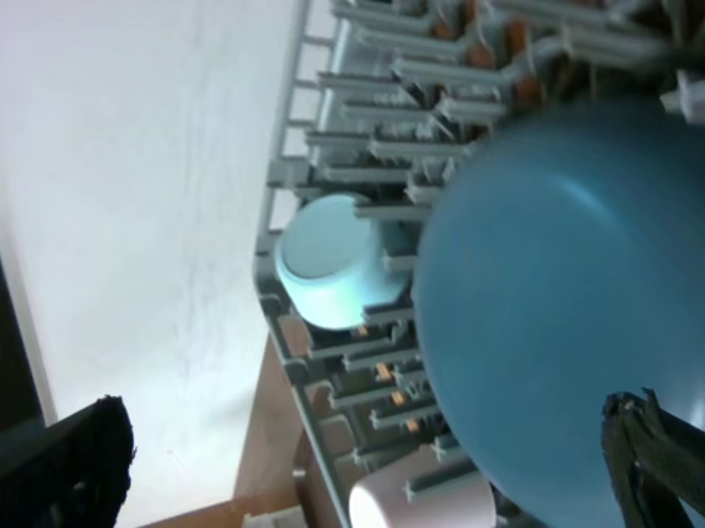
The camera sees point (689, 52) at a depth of 0.202 meters.
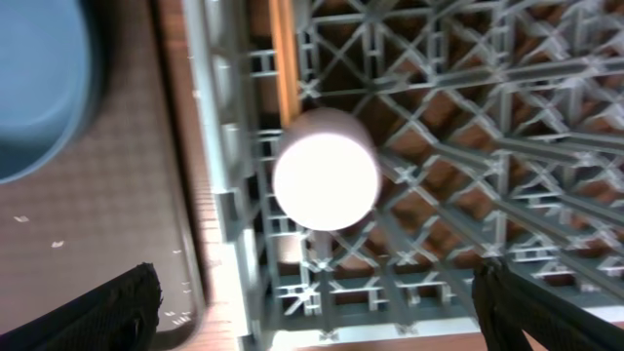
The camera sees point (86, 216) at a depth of 0.286 meters.
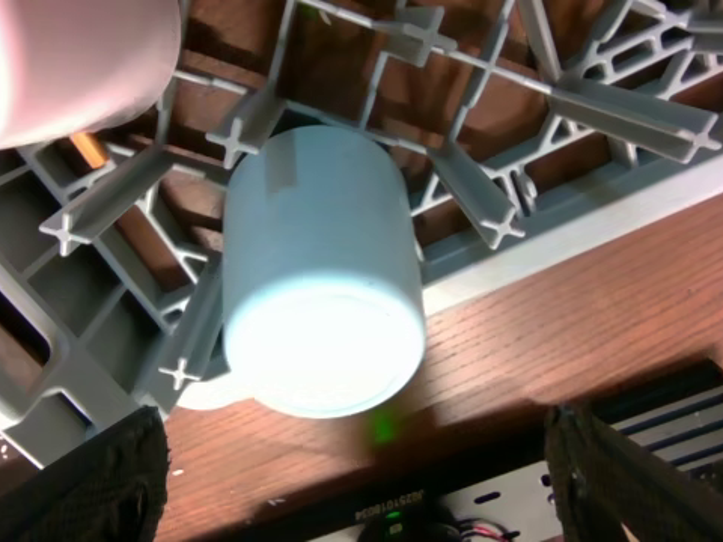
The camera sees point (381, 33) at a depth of 0.192 meters.
